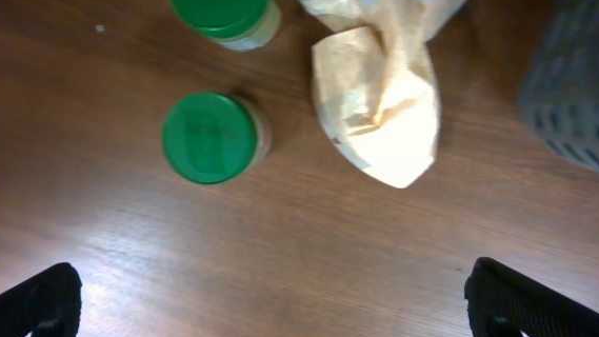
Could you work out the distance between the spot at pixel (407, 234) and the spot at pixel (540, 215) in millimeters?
115
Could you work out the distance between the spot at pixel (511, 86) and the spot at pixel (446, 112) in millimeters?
56
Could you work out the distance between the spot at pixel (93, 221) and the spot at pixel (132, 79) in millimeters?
152
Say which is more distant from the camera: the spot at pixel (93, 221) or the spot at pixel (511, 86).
spot at pixel (93, 221)
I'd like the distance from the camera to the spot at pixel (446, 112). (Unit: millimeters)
297
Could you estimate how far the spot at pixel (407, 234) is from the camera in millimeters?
317
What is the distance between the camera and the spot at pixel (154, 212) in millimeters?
339
